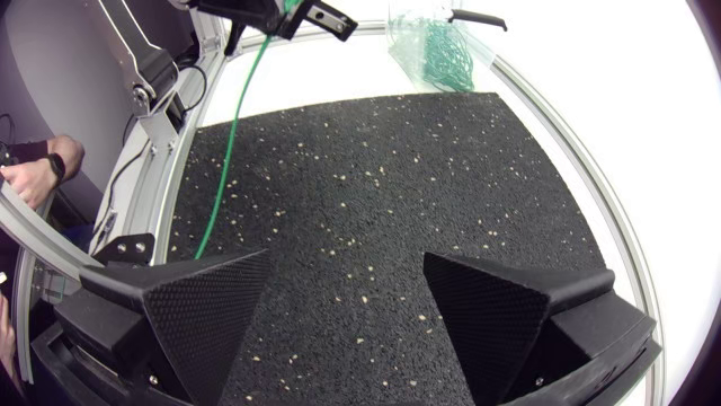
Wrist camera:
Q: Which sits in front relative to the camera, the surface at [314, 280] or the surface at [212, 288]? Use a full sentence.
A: For the surface at [314, 280] versus the surface at [212, 288], closer to the camera is the surface at [212, 288].
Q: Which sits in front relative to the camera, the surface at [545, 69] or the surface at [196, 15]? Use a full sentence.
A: For the surface at [545, 69] versus the surface at [196, 15], closer to the camera is the surface at [545, 69].
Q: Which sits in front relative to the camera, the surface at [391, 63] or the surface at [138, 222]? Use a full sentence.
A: For the surface at [391, 63] versus the surface at [138, 222], closer to the camera is the surface at [138, 222].
